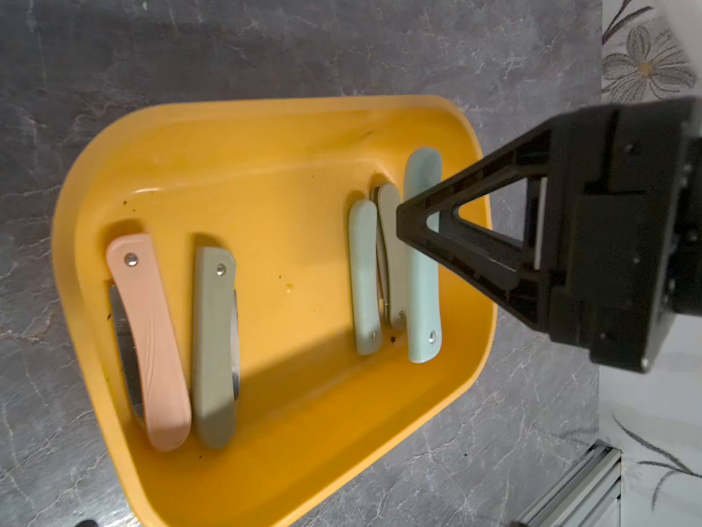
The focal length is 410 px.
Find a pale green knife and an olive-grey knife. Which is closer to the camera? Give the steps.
Pale green knife: at (364, 278), depth ≈ 27.5 cm
Olive-grey knife: at (214, 350), depth ≈ 21.2 cm
Comparison: 21.2 < 27.5
Closer: olive-grey knife
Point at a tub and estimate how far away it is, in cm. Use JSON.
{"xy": [239, 521], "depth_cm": 17.4}
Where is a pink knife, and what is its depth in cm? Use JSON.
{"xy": [148, 344], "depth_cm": 19.2}
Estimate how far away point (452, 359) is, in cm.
27.8
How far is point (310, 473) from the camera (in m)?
0.20
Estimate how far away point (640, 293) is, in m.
0.10
